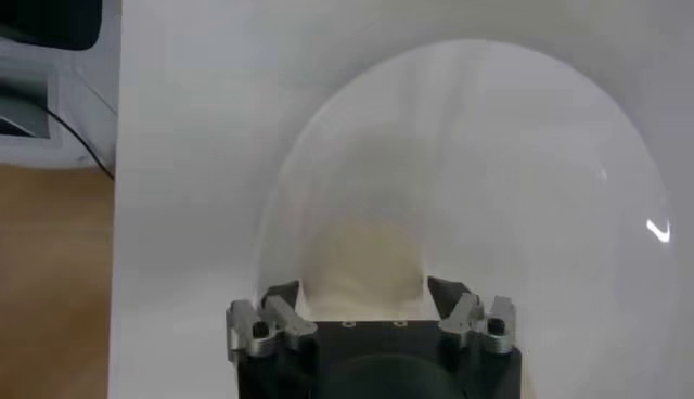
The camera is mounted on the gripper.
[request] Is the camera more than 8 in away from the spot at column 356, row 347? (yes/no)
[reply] No
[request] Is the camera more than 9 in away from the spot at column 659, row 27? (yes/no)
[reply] Yes
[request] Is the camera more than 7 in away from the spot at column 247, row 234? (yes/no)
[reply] Yes
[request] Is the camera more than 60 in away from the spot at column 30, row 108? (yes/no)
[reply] No
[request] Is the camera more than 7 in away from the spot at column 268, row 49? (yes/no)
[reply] Yes
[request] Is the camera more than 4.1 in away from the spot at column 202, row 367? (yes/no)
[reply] Yes
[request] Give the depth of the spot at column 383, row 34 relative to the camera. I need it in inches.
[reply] 10.1 in
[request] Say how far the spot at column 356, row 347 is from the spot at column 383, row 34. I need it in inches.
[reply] 8.4 in
